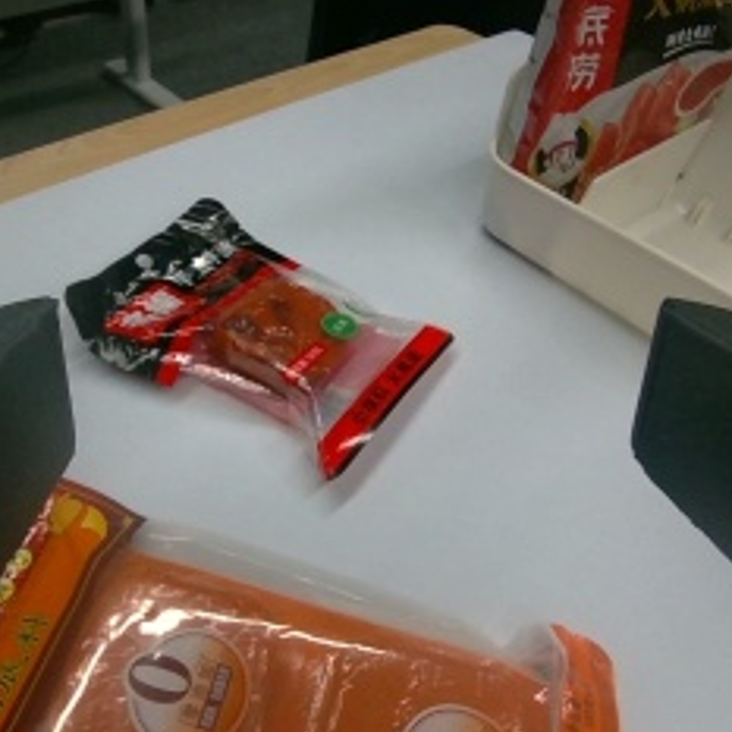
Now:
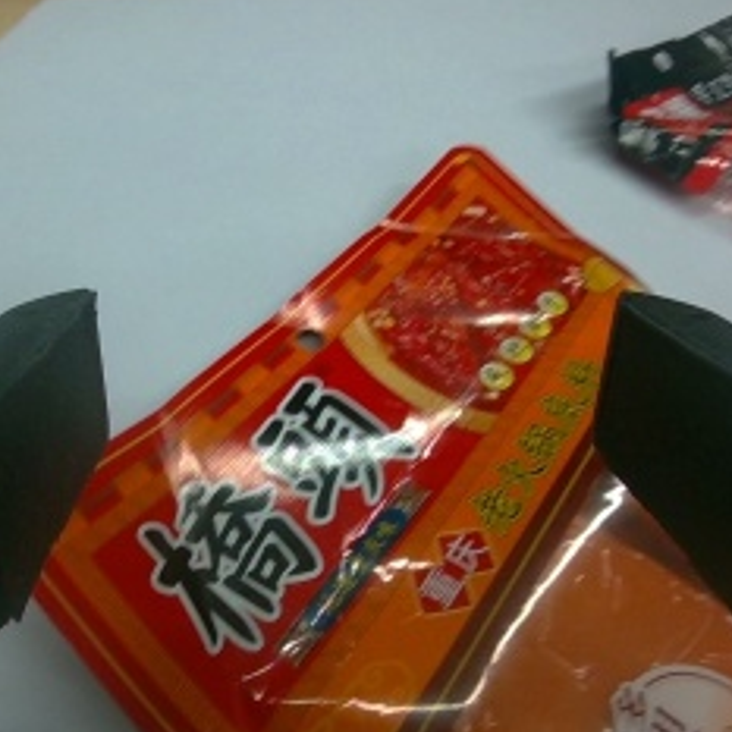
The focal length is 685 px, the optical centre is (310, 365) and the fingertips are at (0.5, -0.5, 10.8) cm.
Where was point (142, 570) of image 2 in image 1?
out of view
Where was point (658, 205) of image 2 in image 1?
[148, 400]
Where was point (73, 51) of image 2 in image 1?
out of view
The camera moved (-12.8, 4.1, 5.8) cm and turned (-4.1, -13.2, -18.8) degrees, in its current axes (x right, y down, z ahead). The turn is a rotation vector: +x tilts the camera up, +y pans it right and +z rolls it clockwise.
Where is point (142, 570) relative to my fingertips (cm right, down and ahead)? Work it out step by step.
Same point in image 1: out of view, so can't triangulate
Estimated depth ≈ 13.1 cm
Right of the camera = (x − centre x) × depth ÷ focal length = (142 − 310) × 13.1 ÷ 685 = -3.2 cm
Down from the camera = (y − centre y) × depth ÷ focal length = (570 − 365) × 13.1 ÷ 685 = 3.9 cm
Offset = (right, down, depth) − fingertips = (-3.2, 3.9, 13.1) − (0.5, -0.5, 10.8) = (-3.7, 4.4, 2.3) cm
Between the fingers? no
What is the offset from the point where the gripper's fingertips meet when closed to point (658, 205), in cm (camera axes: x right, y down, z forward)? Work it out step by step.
Same point in image 1: (148, 400)
Lens distortion: small
With the camera's turn undone = (148, 400) rotated by (4.1, 13.2, 18.8) degrees = (311, 324)
Shift in x = 311 − 658 = -347 px
Pixels from centre = 311 − 310 = 1 px
Depth = (focal length × move right − pixels from centre × move ahead) ÷ shift = (685 × (-12.8) − 1 × 5.8) ÷ (-347) = (-8768 − 5.8) ÷ (-347) = -8773.8 ÷ (-347) = 25.3 cm
Right of the camera = (x − centre x) × depth ÷ focal length = (658 − 310) × 25.3 ÷ 685 = 12.9 cm
Down from the camera = (y − centre y) × depth ÷ focal length = (205 − 365) × 25.3 ÷ 685 = -5.9 cm
Offset = (right, down, depth) − fingertips = (12.9, -5.9, 25.3) − (0.5, -0.5, 10.8) = (12.4, -5.4, 14.5) cm
Between the fingers? no
